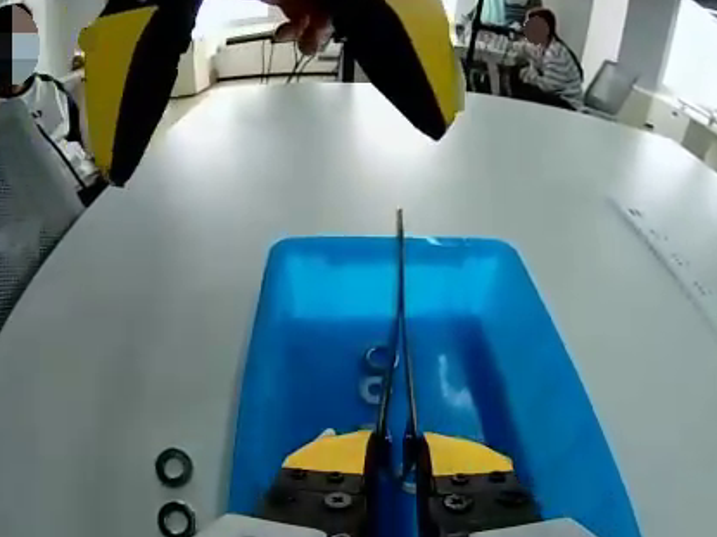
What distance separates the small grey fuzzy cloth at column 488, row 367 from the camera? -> I'd need a view that shows the small grey fuzzy cloth, and this one doesn't.
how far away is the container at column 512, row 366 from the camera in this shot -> 158 millimetres
